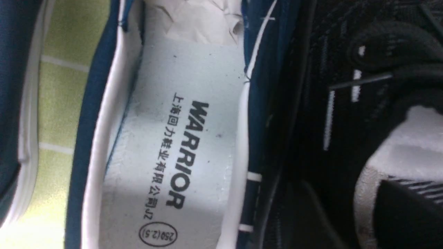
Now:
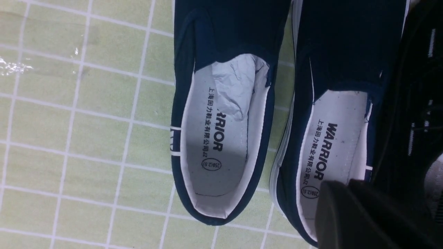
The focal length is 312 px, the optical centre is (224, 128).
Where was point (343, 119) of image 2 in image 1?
[221, 95]
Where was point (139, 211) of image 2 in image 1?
out of view
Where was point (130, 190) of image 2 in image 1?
out of view
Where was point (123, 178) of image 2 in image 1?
out of view
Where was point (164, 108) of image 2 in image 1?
out of view
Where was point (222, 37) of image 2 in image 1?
out of view
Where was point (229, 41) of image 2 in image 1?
out of view
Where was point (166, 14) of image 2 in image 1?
out of view
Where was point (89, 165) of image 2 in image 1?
out of view
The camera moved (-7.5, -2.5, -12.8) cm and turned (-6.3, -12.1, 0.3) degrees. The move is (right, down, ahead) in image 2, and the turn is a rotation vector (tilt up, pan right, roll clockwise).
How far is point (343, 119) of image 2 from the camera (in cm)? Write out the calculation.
In image 1: (221, 95)
Lens distortion: small
Without the rotation = (221, 95) rotated by (6.3, 12.1, -0.3) degrees = (288, 58)
Parallax in y = 58 - 119 = -61 px
Pixels from centre = 58 - 128 = -70 px
Depth = (focal length * move down - pixels from centre * move ahead) / parallax = (312 * (-2.5) - (-70) * (-12.8)) / (-61) = (-780 - 896) / (-61) = -1676 / (-61) = 27.5 cm
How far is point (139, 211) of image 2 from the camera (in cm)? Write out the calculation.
In image 1: out of view, so can't triangulate
Depth by eye: about 29.0 cm
